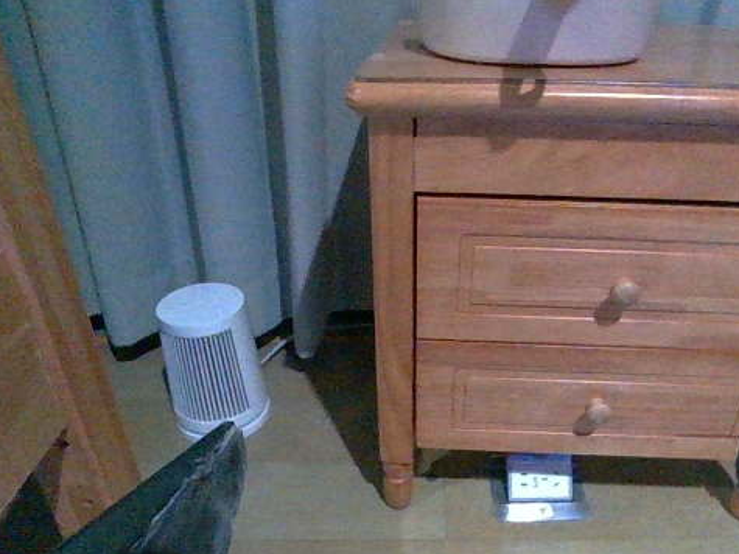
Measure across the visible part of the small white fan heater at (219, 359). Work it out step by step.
Actual span ≈ 11.4 cm
Edges: (167, 370), (255, 353)
Span in the image = √((255 − 167)² + (370 − 353)²) = 90 px
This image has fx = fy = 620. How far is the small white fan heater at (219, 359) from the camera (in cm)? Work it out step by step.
Distance = focal length × actual span ÷ span in the image = 620 × 11.4 ÷ 90 = 78.5 cm
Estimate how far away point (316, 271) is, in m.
0.897
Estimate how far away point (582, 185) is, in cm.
51.1
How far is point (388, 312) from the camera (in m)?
0.579
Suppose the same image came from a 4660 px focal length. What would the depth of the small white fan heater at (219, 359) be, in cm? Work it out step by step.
Distance = focal length × actual span ÷ span in the image = 4660 × 11.4 ÷ 90 = 590.3 cm
